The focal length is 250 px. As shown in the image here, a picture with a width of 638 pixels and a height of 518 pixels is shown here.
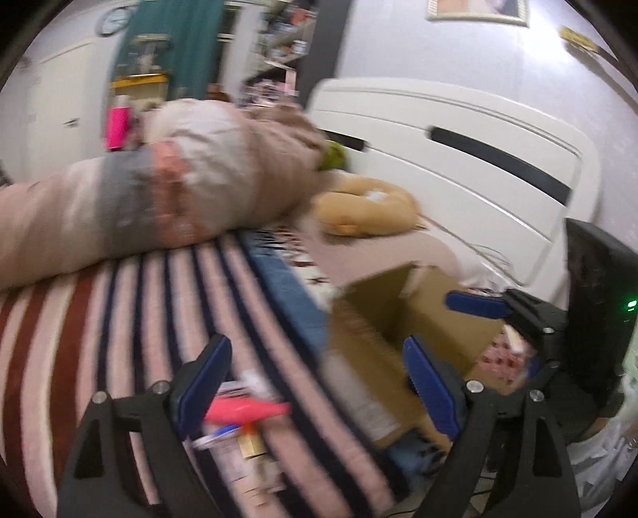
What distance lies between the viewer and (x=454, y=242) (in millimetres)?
572

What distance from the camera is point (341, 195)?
0.593m

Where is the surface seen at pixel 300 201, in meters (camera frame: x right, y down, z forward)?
(-0.053, -0.204, 0.719)

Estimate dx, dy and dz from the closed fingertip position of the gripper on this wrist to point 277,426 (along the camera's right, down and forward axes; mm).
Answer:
(-52, 169, 134)

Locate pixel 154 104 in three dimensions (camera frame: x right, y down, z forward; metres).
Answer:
(-1.707, -1.721, 1.673)

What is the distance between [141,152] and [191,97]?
2.271 meters

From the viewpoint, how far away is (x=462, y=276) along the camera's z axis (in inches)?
20.11

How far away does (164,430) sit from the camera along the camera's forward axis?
49 mm

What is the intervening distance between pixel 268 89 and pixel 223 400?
7.437 ft

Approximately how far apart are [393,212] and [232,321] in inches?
18.11

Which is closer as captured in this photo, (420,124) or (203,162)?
(203,162)

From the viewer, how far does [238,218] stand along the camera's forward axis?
0.607m

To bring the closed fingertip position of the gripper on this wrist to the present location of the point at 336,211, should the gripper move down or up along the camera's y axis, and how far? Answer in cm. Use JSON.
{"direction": "up", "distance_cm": 16.6}

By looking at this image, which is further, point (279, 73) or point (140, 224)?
point (279, 73)

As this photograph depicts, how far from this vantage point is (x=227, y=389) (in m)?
0.284

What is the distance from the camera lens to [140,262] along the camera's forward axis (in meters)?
0.476

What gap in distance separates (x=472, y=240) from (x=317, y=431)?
667mm

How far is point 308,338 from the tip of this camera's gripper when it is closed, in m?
0.287

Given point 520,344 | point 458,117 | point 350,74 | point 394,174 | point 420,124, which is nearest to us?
point 520,344

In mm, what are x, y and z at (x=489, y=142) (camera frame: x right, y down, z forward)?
(515, -380, 525)

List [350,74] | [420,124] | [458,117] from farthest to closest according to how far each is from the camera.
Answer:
[350,74]
[420,124]
[458,117]

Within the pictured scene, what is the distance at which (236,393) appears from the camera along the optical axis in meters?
0.284

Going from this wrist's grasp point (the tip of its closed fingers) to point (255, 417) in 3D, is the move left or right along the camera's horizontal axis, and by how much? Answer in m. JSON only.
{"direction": "left", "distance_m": 0.070}

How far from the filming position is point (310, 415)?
11.34 inches

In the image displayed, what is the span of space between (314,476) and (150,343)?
31.5cm

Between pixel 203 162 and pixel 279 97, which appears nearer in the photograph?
pixel 203 162

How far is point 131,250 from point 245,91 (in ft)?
7.941
